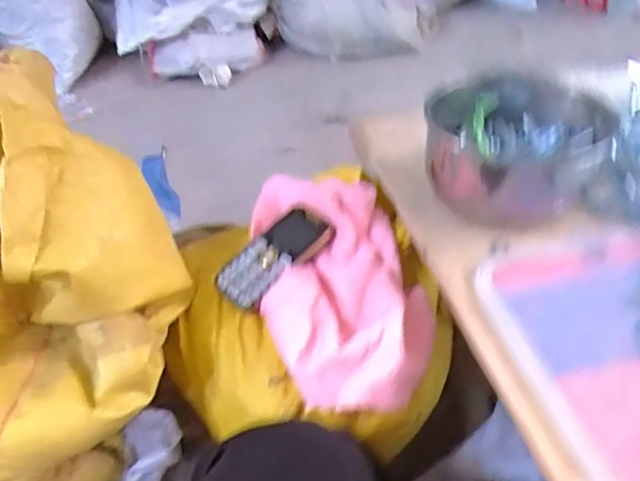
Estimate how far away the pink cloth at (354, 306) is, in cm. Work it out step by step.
Opposite edges: (280, 174), (393, 409)
Actual size parallel to the image plane: about 25.2 cm
Apparent size = sqrt((393 - 280)^2 + (409 - 174)^2) = 261 px
Focal length: about 540 px
Depth = focal length * actual size / apparent size = 540 * 25.2 / 261 = 52.1 cm
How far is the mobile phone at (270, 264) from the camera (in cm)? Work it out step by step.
Opposite edges: (225, 298), (318, 218)
Actual size parallel to the image plane: about 12.2 cm
Apparent size = sqrt((318 - 225)^2 + (298 - 218)^2) = 123 px
Depth = focal length * actual size / apparent size = 540 * 12.2 / 123 = 53.6 cm
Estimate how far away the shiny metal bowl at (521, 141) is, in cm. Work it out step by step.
Opposite edges: (426, 123), (618, 123)
Actual size parallel to the image plane: about 18.6 cm
Apparent size = 618 - 426 = 192 px
Depth = focal length * actual size / apparent size = 540 * 18.6 / 192 = 52.3 cm
